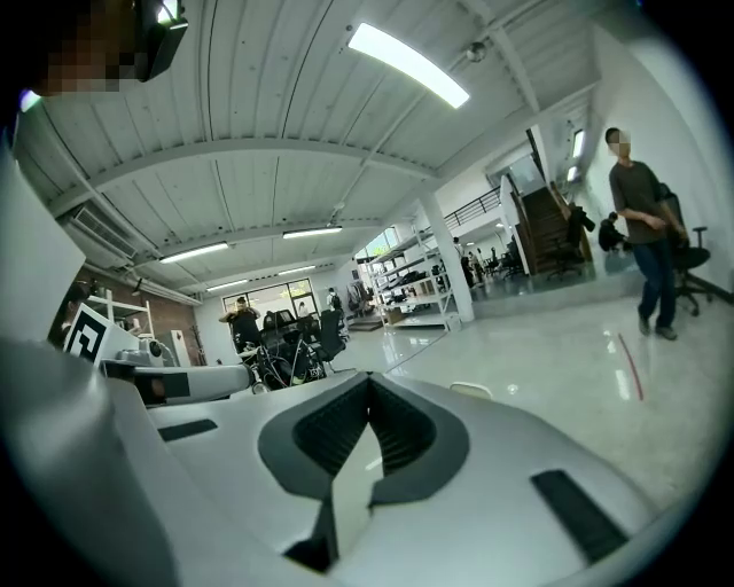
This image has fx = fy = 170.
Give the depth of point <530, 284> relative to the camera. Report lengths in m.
2.58 metres.
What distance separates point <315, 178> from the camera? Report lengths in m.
2.19 metres.
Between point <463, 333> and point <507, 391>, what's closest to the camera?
Point <507, 391>.
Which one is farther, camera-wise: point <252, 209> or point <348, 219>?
Point <348, 219>.
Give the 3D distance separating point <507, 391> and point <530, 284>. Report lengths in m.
2.64 metres.
